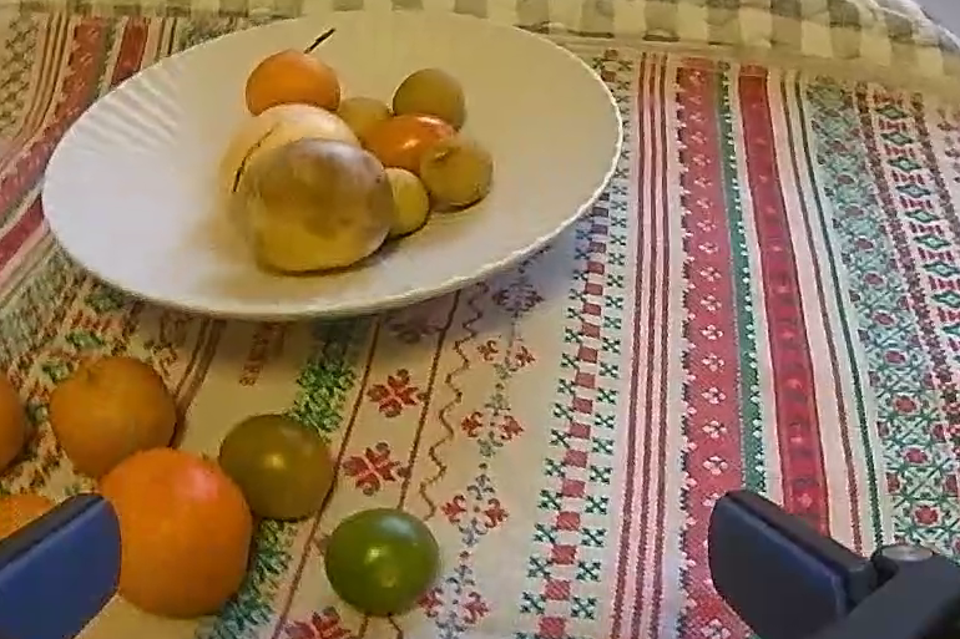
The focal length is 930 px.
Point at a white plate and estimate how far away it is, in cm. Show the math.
Location: (134, 201)
Endpoints: (43, 200), (621, 131)
Size in pixels = √((621 − 43)² + (200 − 131)²) = 582 px
Real size ≈ 20.8 cm
Distance from the camera = focal length × real size ÷ size in pixels = 930 × 20.8 ÷ 582 = 33.2 cm
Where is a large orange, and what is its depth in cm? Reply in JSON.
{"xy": [182, 516], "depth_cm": 21.8}
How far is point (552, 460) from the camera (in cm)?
26.1
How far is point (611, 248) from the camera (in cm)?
33.7
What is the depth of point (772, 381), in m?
0.285
